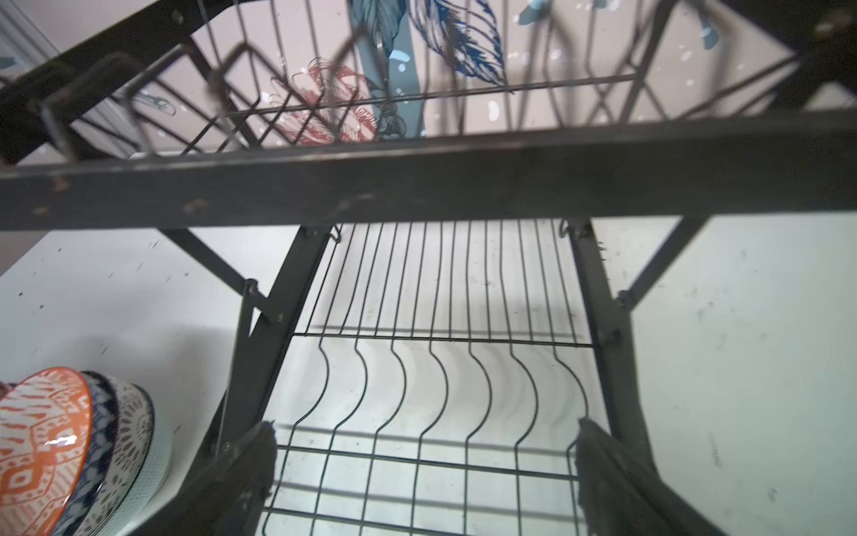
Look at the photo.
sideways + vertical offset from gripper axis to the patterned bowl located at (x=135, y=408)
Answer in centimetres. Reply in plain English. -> The gripper should go 21.5 cm left and 9.9 cm down.
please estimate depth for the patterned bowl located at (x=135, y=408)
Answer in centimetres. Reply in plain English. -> Estimated at 22.1 cm.
